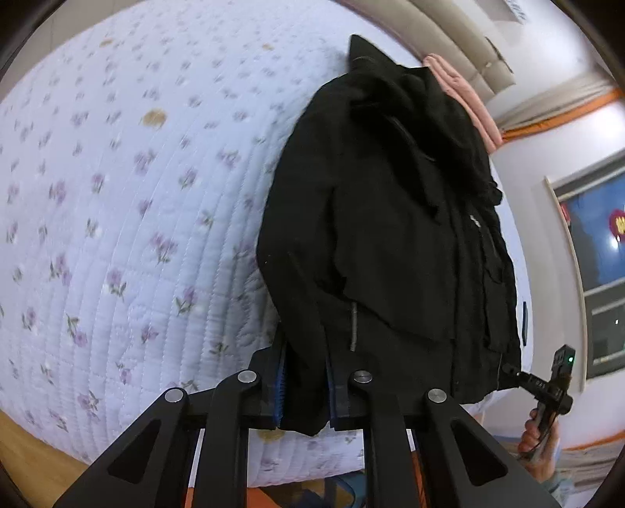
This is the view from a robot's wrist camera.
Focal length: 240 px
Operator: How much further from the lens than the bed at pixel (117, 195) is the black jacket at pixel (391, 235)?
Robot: 7.8 centimetres.
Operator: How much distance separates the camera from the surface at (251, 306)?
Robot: 14.0 centimetres.
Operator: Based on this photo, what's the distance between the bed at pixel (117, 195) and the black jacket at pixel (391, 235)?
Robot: 20.1 centimetres.
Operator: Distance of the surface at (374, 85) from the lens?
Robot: 24.3 centimetres.
